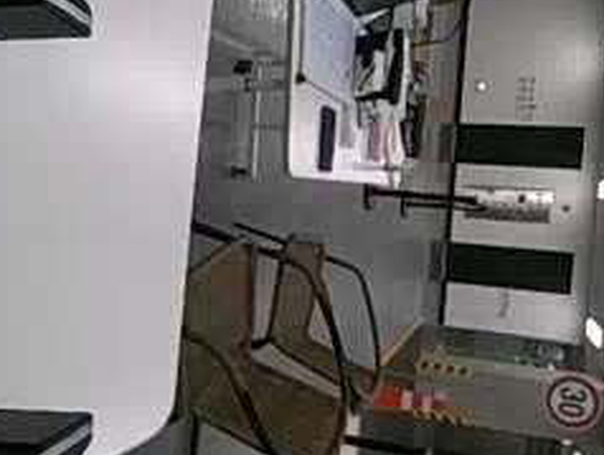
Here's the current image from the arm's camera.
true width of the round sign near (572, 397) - 0.43 metres
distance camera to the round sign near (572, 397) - 4.36 metres
